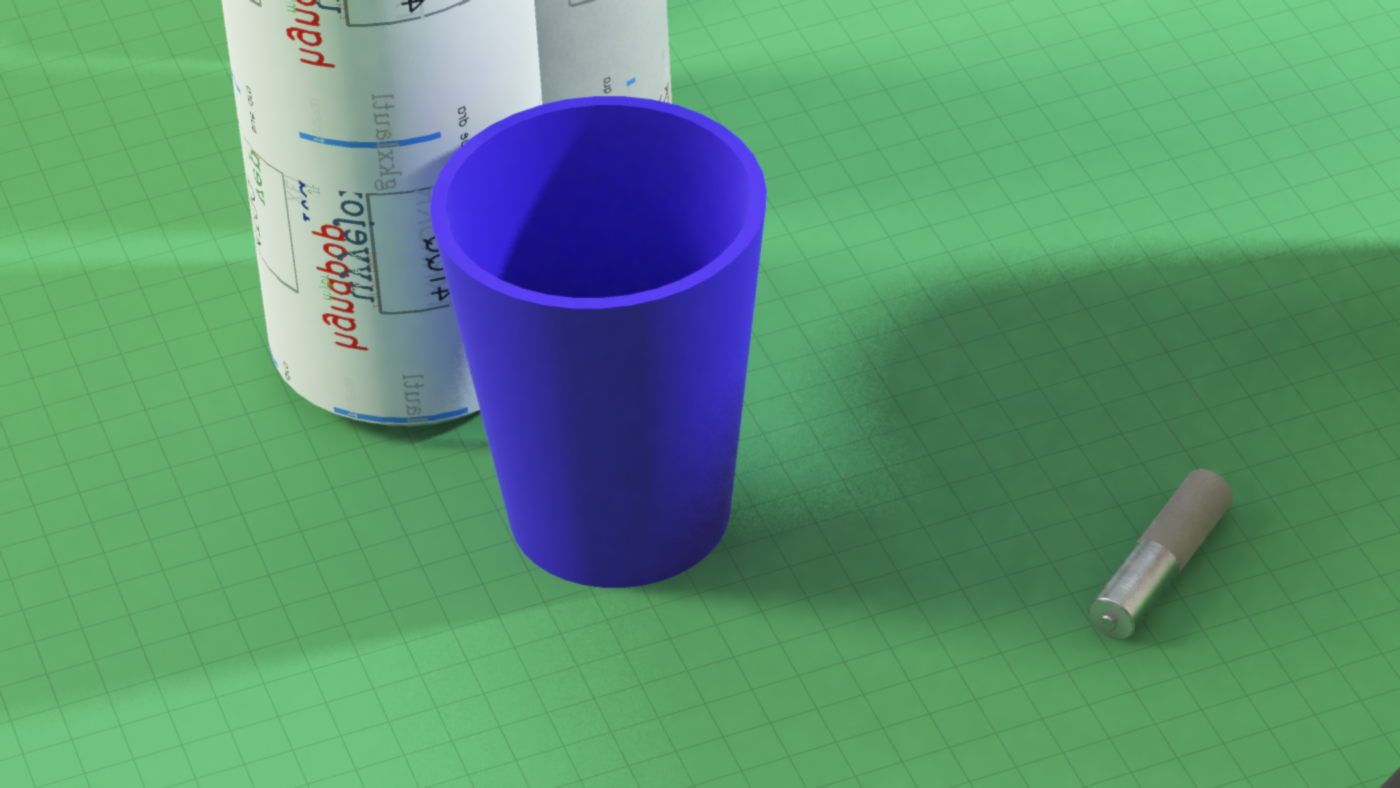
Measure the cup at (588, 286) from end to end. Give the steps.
True size ≈ 9.8 cm
Edge pixels: (555, 575), (611, 96)
Apparent size = sqrt((611 - 555)^2 + (575 - 96)^2) = 482 px
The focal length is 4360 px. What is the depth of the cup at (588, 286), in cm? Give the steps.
Distance = focal length * true size / apparent size = 4360 * 9.8 / 482 = 88.6 cm
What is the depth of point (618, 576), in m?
0.882
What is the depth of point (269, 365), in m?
0.940
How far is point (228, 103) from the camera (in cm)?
101.0
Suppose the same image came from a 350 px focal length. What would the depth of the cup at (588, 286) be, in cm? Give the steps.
Distance = focal length * true size / apparent size = 350 * 9.8 / 482 = 7.1 cm
